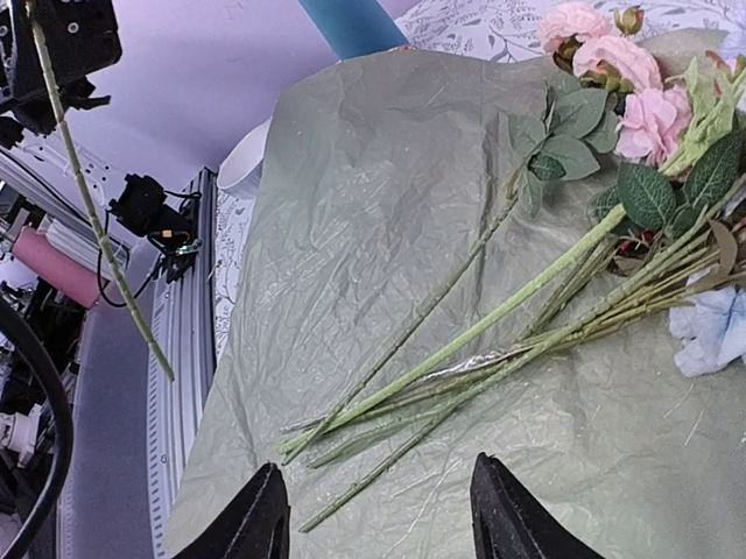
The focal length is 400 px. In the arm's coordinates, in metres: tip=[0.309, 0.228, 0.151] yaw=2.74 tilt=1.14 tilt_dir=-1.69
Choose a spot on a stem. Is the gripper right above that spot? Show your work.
Stem: at (612, 220)
Where the gripper would land: (513, 493)
Gap right in the picture ≈ 0.095 m
Gap up in the picture ≈ 0.125 m
Picture right, in the arm's axes = (cos(yaw), sin(yaw)) = (cos(2.74), sin(2.74)) = (-0.920, 0.391)
Picture up, in the arm's axes = (-sin(yaw), cos(yaw)) = (-0.391, -0.920)
Move = gap right × picture right + gap up × picture up = 0.095 × (-0.920, 0.391) + 0.125 × (-0.391, -0.920) = (-0.136, -0.078) m
New position = tip + move = (0.309, 0.228) + (-0.136, -0.078) = (0.173, 0.150) m
Length of the move = √((-0.136)² + (-0.078)²) = 0.157 m
Lined up (within 0.02 m)? 0.157 ≥ 0.02, so no
